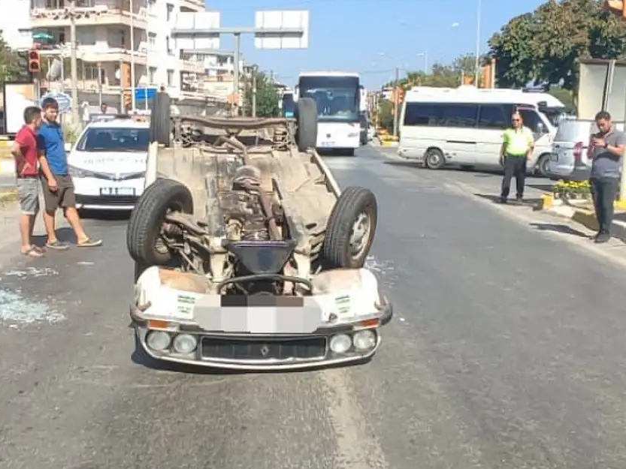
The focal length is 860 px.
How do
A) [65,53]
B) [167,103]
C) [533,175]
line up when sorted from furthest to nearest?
[65,53] → [533,175] → [167,103]

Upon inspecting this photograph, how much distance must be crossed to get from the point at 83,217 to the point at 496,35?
150 ft

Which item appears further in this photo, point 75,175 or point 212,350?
point 75,175

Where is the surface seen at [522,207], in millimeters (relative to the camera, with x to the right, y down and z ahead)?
(4113, -531, 17064)

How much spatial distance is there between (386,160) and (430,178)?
9.72m

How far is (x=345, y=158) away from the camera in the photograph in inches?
1319

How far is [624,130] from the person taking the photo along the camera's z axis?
1403cm

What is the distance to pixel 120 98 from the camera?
64358 mm

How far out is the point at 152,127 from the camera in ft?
28.6

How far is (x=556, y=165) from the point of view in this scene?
67.6ft

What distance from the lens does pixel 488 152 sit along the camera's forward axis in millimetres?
27944

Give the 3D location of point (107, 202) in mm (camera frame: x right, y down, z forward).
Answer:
(-3132, -482, 13021)

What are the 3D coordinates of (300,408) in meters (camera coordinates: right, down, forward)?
(-0.07, 1.02, 5.01)

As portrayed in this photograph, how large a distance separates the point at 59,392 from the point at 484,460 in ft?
8.45

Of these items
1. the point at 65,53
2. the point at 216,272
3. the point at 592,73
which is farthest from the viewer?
the point at 65,53

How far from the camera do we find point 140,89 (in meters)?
63.0

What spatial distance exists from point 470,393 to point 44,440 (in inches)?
101

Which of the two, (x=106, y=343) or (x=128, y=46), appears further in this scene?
(x=128, y=46)

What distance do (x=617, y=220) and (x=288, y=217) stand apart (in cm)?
834

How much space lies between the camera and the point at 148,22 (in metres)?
75.5

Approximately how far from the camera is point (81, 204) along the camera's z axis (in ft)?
42.9

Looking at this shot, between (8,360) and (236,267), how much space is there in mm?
1718

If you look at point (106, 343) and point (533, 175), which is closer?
point (106, 343)
